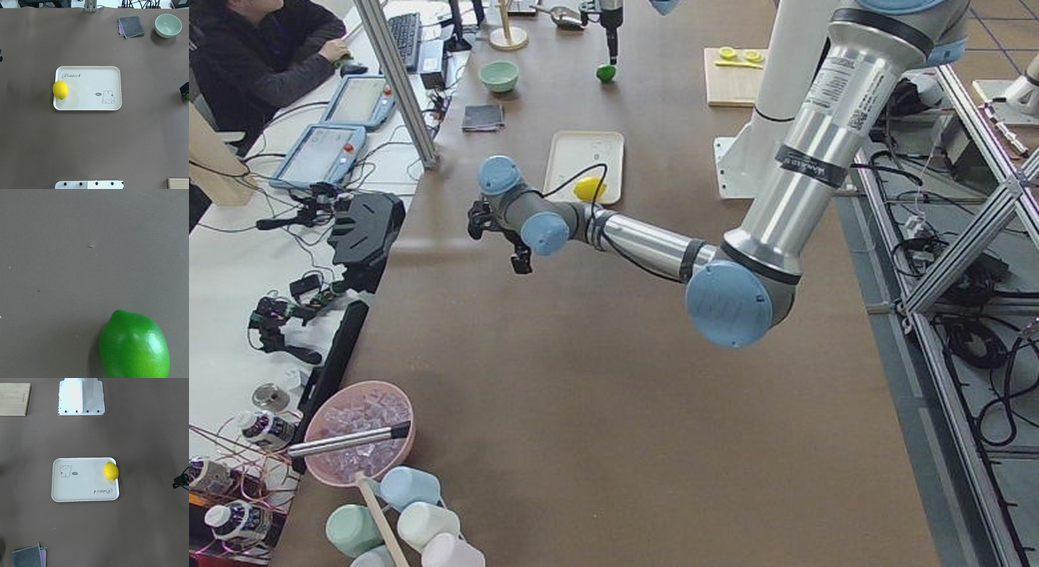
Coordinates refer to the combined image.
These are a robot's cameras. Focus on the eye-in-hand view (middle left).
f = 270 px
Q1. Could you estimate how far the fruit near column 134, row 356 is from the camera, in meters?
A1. 0.194 m

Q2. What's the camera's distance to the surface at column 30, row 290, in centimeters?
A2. 23.5 cm

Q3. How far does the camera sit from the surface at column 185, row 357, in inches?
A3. 9.7 in

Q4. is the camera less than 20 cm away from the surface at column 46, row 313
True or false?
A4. False

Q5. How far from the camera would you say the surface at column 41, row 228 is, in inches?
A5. 9.2 in

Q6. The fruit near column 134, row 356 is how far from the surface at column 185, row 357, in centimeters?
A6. 7.7 cm

